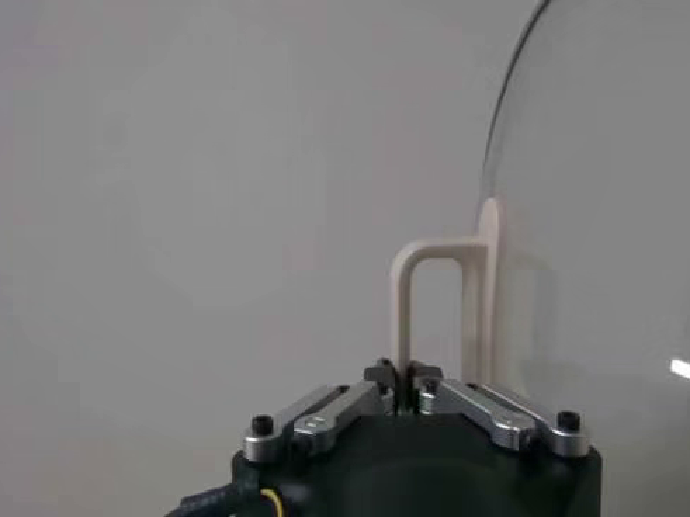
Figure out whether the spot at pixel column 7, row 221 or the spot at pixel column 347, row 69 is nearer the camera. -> The spot at pixel column 347, row 69 is nearer.
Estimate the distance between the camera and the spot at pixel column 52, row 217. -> The depth is 583 mm.
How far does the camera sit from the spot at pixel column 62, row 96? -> About 558 mm.
